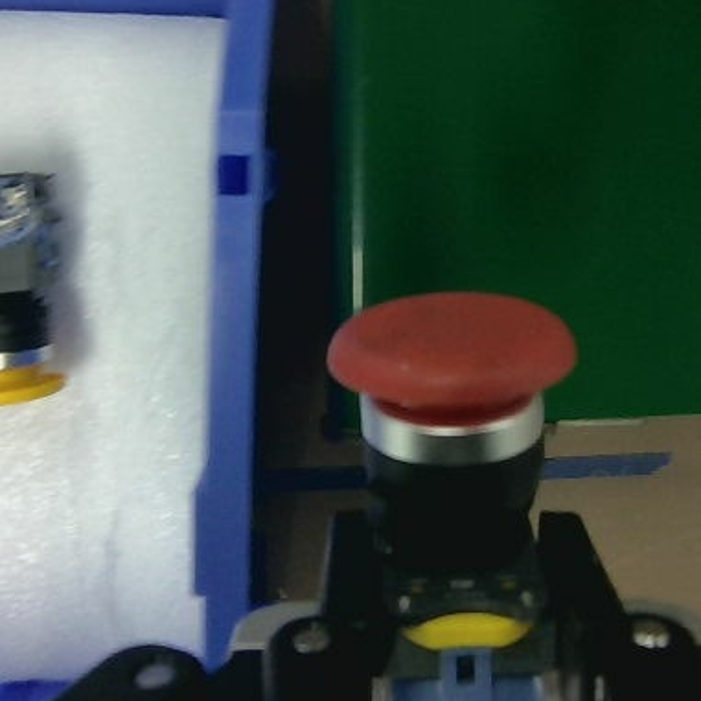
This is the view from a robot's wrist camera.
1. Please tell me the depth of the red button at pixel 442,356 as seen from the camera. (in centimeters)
12.7
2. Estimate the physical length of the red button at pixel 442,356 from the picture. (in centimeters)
3.9
